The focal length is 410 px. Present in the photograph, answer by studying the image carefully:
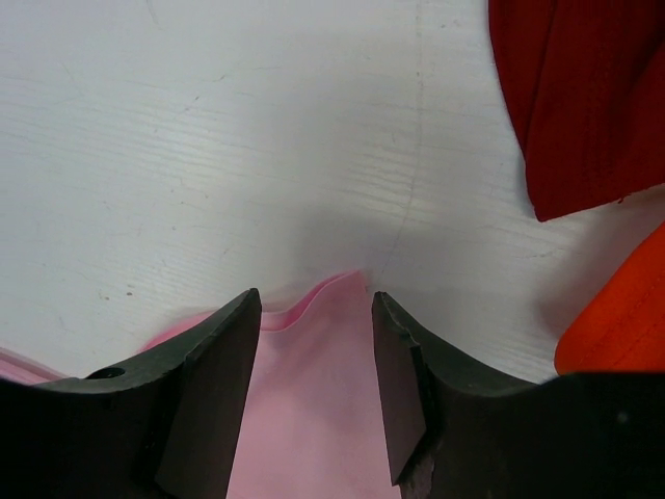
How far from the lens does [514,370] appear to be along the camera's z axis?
0.533 ft

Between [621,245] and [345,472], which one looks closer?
[621,245]

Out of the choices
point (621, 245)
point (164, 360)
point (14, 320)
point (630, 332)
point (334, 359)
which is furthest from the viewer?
point (14, 320)

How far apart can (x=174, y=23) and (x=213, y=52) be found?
0.077 ft

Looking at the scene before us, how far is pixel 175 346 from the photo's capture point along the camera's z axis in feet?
0.30

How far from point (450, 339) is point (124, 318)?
6.46 inches

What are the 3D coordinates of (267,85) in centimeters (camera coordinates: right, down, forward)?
(-2.7, -7.1, 17.0)

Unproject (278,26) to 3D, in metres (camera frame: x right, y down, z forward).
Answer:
(-0.022, -0.093, 0.164)

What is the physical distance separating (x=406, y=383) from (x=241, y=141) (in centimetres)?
13.0

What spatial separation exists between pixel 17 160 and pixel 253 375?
0.17 metres

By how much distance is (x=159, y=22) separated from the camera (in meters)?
0.18

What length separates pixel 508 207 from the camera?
0.501 ft

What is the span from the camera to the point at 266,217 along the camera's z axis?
7.10 inches

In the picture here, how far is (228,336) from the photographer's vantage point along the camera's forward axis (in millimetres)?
104

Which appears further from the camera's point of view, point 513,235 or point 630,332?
point 513,235

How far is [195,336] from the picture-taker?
99 millimetres

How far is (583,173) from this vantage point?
0.13m

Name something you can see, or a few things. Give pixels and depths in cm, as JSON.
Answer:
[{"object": "pink t-shirt", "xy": [313, 417], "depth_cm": 19.1}, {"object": "dark red cloth", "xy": [582, 94], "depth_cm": 13.5}, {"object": "orange cloth", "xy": [623, 323], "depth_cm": 12.1}]
